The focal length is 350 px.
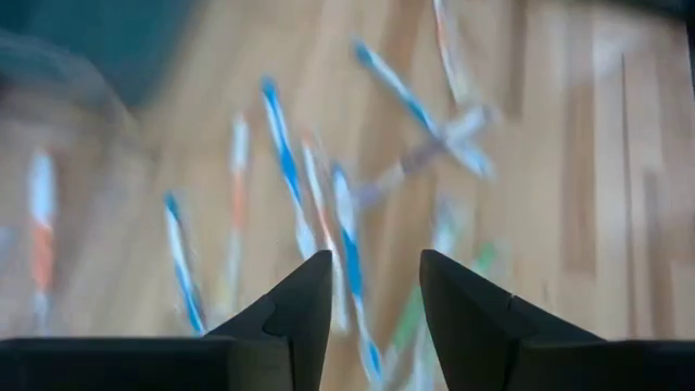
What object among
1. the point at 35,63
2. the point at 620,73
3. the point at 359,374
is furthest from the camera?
the point at 620,73

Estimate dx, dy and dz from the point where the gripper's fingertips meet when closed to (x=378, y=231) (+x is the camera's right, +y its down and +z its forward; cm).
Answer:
(1.6, 1.1, 21.2)

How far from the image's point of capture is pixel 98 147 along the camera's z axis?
0.301 metres

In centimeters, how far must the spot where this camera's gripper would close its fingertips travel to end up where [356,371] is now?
21.4

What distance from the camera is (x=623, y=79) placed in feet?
1.401

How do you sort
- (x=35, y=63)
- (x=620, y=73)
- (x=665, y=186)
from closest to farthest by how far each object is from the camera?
(x=35, y=63)
(x=665, y=186)
(x=620, y=73)

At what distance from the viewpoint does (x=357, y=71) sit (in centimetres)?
36.7

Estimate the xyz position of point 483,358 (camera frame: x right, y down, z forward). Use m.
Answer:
(0.026, 0.031, 0.068)

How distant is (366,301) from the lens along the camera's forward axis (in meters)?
0.303

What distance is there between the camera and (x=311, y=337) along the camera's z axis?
7.1cm

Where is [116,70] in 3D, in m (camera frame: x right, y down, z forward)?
(-0.214, -0.118, 0.319)

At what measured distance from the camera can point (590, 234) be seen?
35.9 centimetres

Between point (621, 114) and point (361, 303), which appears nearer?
point (361, 303)

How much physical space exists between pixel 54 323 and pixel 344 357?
0.221 metres

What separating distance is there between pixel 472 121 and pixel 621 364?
0.364m

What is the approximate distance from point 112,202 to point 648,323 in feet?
1.671

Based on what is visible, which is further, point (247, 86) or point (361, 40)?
point (361, 40)

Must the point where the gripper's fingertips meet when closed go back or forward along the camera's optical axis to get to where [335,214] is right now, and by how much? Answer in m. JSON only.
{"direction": "forward", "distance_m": 0.207}

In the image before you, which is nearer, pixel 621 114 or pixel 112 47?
pixel 112 47

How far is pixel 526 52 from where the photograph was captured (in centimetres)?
41.2

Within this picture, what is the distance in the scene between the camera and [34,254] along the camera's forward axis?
0.885 feet

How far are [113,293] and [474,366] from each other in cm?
29.3

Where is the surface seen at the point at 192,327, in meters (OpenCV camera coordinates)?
(-0.123, 0.101, 0.273)

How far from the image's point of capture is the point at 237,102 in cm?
33.4

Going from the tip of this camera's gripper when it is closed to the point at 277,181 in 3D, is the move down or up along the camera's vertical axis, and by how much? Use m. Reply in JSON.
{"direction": "up", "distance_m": 0.034}

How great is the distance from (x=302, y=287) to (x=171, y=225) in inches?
9.91

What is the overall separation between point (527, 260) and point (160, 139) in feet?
1.183
